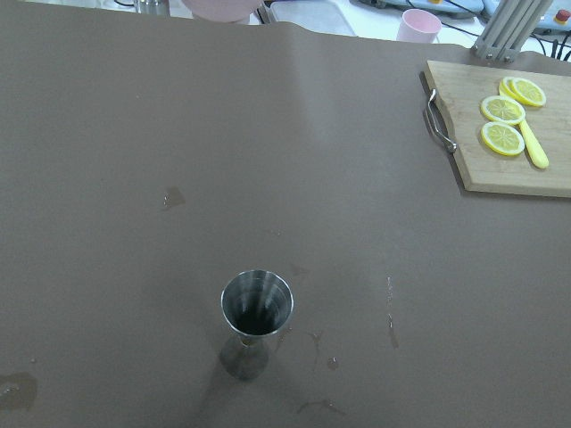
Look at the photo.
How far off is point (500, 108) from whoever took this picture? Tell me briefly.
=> Roughly 57.5cm.
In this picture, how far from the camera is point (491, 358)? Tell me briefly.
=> Around 39.6cm.
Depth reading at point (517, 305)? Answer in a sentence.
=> It's about 43.4cm away.
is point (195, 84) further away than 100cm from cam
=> No.
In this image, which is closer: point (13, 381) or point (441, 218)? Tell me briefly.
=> Should be point (13, 381).
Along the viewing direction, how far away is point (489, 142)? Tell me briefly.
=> Close to 53.2cm.
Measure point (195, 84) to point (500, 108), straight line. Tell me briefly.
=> Roughly 42.0cm.
